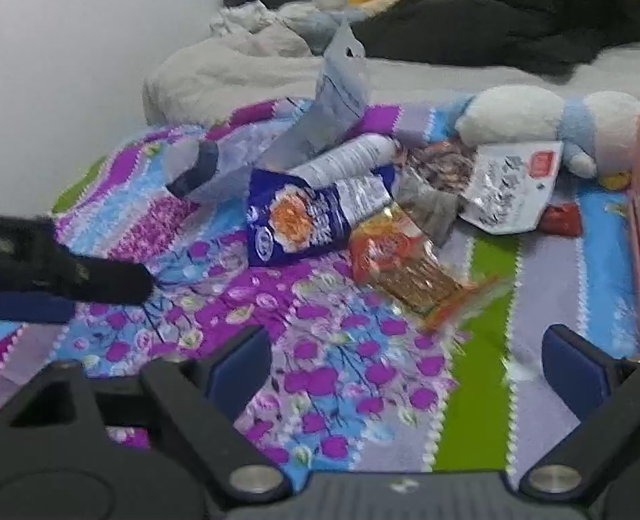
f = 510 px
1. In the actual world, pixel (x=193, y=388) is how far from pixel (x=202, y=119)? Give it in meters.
0.843
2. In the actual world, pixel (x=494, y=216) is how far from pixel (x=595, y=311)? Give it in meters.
0.154
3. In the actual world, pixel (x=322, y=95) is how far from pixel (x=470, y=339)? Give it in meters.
0.334
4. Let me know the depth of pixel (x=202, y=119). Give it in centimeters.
86.4
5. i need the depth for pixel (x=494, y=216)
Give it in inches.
19.0
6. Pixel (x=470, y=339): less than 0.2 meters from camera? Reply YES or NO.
NO.
